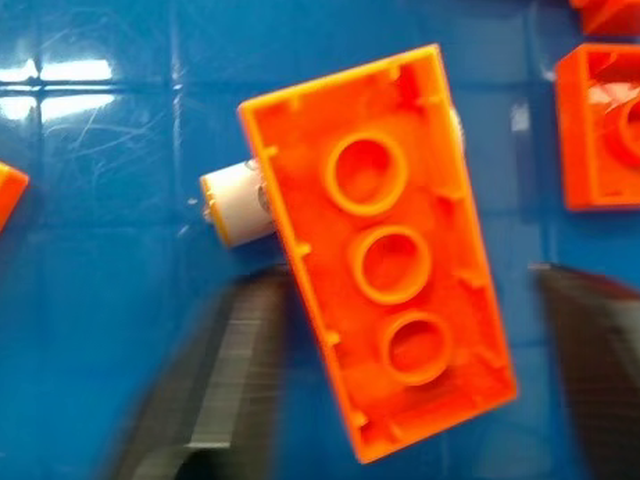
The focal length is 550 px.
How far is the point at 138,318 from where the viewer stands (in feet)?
0.358

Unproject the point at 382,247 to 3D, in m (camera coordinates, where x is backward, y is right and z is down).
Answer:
(-0.094, 0.011, 0.001)

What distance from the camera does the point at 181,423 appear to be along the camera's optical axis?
0.209ft

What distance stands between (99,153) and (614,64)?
0.108 meters

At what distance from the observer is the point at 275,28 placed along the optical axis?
0.119m

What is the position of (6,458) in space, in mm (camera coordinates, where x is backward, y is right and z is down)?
(-104, -60, 42)

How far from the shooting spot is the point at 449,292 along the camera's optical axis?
0.096m

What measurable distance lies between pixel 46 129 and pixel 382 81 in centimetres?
6.9

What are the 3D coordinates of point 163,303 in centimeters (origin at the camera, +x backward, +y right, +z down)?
(-11.0, -3.1, 1.3)

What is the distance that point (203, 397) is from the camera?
6.7 cm

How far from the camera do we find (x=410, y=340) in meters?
0.095

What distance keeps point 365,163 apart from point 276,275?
0.99 inches

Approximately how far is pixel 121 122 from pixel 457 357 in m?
0.081

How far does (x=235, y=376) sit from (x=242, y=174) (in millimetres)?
45

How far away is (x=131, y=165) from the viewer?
0.369 ft

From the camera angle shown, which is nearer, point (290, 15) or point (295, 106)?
point (295, 106)

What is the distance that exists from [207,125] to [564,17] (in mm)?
86

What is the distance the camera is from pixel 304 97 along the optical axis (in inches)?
3.44

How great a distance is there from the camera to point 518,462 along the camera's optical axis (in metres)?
0.114

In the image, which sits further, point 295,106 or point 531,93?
point 531,93
